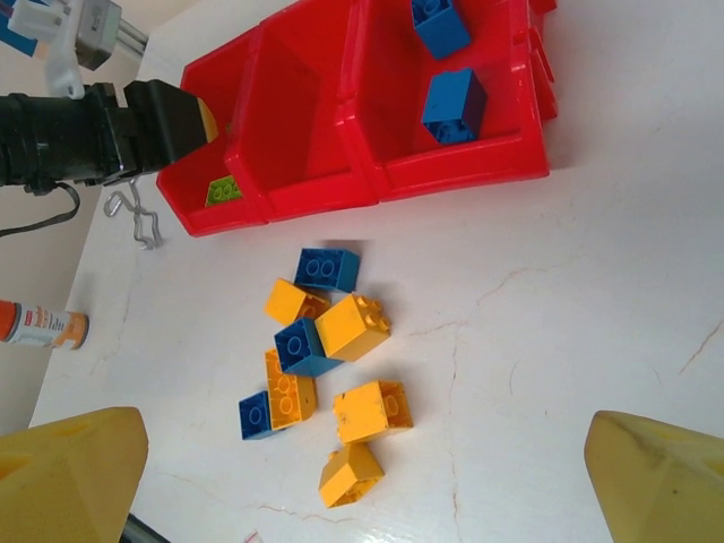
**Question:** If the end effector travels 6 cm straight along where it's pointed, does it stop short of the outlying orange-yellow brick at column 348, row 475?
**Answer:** yes

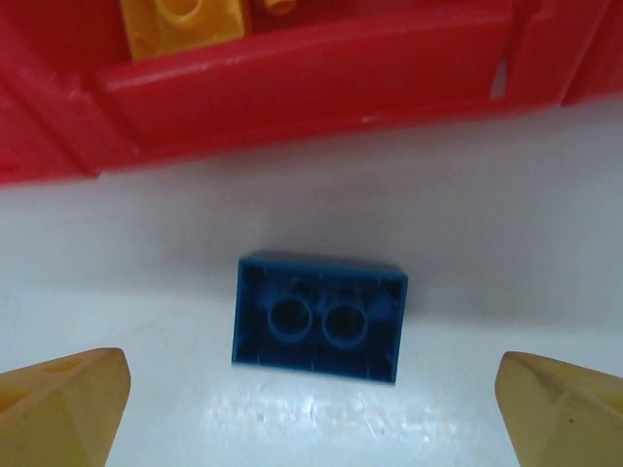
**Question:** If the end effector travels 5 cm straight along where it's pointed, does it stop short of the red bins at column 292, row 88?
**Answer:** no

